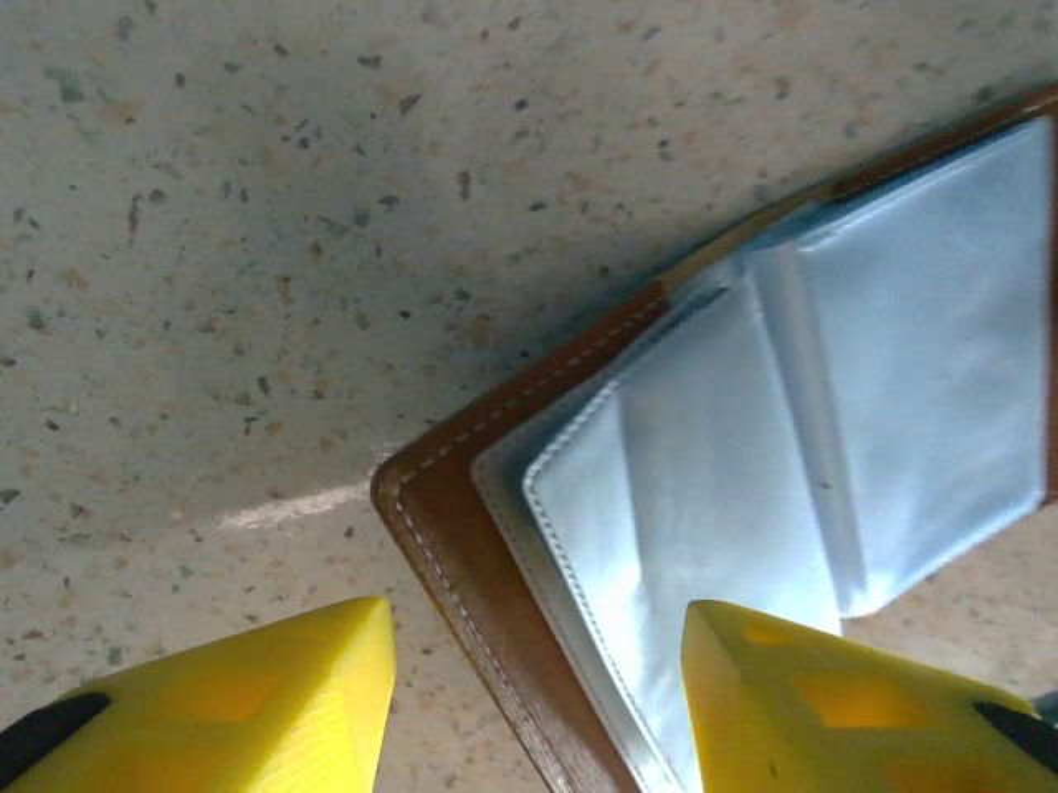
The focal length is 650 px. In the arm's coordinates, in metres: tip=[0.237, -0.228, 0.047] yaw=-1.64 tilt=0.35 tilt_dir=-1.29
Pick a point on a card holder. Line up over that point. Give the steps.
Card holder: pixel (463, 546)
Going straight down, the gripper lands at: (526, 608)
Offset right in the picture ≈ -0.009 m
Offset up in the picture ≈ 0.012 m
Picture right, in the arm's axes = (cos(yaw), sin(yaw)) = (cos(-1.64), sin(-1.64)) = (-0.069, -0.998)
Picture up, in the arm's axes = (-sin(yaw), cos(yaw)) = (0.998, -0.069)
Move = offset right * picture right + offset up * picture up = -0.009 * (-0.069, -0.998) + 0.012 * (0.998, -0.069) = (0.013, 0.008) m
Goal = tip + move = (0.237, -0.228) + (0.013, 0.008) = (0.250, -0.220) m
Length of the move = sqrt(0.013^2 + 0.008^2) = 0.015 m
Lined up before moving (within 0.02 m)? 0.015 < 0.02, so yes
